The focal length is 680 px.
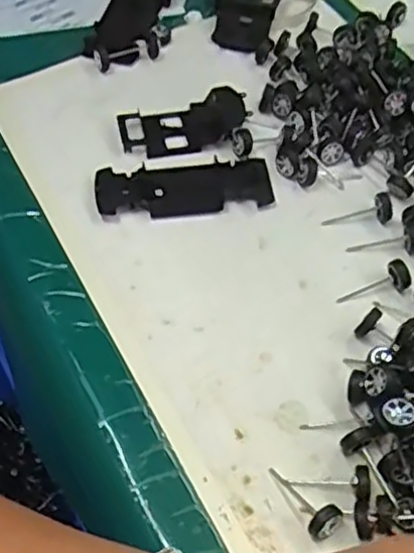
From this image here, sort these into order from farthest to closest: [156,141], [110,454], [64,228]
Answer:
[156,141], [64,228], [110,454]

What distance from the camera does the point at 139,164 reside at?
0.52 m

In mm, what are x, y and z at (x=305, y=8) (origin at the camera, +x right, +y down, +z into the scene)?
(86, -236, 653)

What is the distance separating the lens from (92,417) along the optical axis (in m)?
0.40

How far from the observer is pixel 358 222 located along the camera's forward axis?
0.49 meters

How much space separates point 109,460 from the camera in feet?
1.25

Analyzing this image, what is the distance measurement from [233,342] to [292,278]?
6.6cm

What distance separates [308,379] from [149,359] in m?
0.10

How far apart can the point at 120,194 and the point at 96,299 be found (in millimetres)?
93

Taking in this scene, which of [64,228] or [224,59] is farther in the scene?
[224,59]

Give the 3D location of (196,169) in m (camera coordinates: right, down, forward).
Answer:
(-0.008, -0.078, 0.518)

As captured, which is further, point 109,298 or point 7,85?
point 7,85

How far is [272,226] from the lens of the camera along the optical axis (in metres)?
0.49

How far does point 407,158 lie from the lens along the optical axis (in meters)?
0.52

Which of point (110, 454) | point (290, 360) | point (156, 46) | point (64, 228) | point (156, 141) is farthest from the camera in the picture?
point (156, 46)

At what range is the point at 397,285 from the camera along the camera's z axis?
0.46m

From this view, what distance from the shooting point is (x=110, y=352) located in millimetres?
418

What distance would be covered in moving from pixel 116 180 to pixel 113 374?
16.2 centimetres

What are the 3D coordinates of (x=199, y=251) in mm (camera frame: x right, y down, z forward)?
(-5, -16, 477)

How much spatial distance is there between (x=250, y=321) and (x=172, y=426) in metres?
0.09

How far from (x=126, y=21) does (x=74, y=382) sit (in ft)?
1.16

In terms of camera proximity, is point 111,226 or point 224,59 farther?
point 224,59

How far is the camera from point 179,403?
40.2 centimetres
